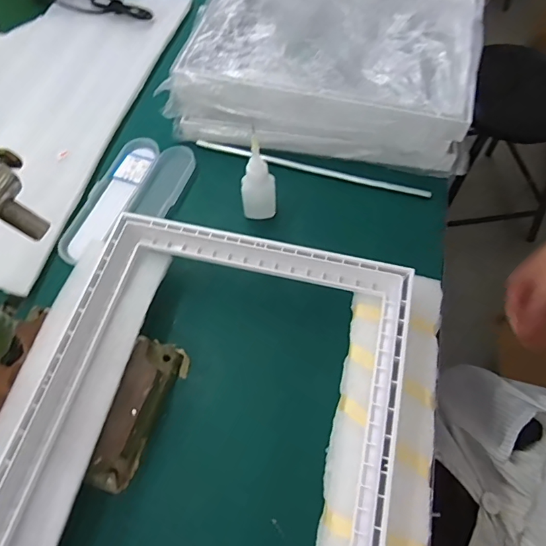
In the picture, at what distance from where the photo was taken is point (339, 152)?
1.698 ft

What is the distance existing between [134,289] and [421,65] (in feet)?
1.275

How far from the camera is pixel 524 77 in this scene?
0.951 meters

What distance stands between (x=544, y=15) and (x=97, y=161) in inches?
60.52

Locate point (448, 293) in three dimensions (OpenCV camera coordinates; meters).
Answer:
(0.525, 0.061, 1.323)

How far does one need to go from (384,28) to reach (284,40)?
5.80 inches

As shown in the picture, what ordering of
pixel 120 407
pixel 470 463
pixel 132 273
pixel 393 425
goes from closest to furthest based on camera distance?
pixel 393 425, pixel 120 407, pixel 132 273, pixel 470 463

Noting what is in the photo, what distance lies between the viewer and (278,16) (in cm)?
52.9

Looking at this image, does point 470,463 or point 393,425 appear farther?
point 470,463

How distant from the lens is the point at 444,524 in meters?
0.441

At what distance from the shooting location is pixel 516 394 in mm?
532

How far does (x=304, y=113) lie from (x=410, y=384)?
11.87 inches

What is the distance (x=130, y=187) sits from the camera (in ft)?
1.669

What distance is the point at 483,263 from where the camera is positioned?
4.257 feet

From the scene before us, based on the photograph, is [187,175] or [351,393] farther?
[187,175]

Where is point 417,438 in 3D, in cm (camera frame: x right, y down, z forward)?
(11.2, 12.9, 34.5)

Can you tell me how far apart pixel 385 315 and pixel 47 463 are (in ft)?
0.963

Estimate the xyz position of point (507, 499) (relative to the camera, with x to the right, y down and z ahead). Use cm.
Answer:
(24.2, 23.4, 45.7)

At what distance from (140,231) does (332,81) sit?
0.880ft

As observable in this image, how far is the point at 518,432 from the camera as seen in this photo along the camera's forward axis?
0.485 metres

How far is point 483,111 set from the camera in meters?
0.976

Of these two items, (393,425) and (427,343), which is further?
(427,343)

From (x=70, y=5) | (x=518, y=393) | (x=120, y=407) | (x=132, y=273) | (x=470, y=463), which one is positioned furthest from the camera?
(x=70, y=5)
